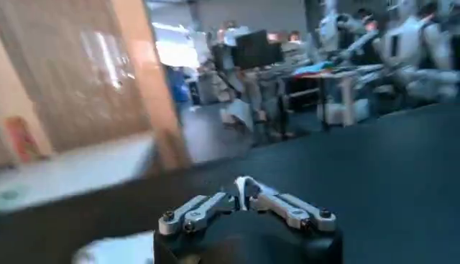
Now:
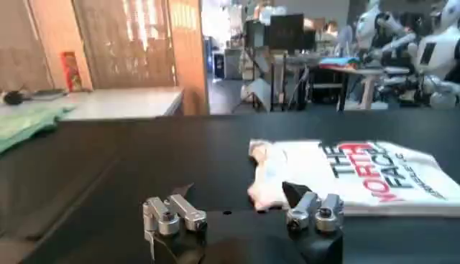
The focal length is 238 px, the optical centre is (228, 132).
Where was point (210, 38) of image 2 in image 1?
[180, 68]
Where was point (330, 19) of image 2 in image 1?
[292, 29]
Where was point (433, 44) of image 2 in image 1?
[397, 36]
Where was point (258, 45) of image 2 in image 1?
[228, 67]
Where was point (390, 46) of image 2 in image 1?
[356, 44]
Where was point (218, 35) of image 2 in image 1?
[187, 64]
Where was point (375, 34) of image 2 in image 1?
[338, 36]
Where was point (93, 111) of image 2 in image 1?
[46, 186]
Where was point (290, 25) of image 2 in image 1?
[255, 42]
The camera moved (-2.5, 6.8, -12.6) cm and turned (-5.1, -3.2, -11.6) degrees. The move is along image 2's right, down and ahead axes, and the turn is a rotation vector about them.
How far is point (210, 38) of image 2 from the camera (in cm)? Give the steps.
Match in image 1: (180, 68)
Lens distortion: small
Without the rotation = (180, 68) rotated by (5.1, 3.2, 11.6) degrees = (209, 38)
Disparity in x = 209 - 210 = -1 px, too small to triangulate
Estimated depth ≈ 667.5 cm
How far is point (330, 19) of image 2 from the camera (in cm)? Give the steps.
Match in image 1: (292, 29)
Lens distortion: small
Without the rotation = (292, 29) rotated by (5.1, 3.2, 11.6) degrees = (332, 18)
Disparity in x = 332 - 330 = 2 px, too small to triangulate
Estimated depth ≈ 702.7 cm
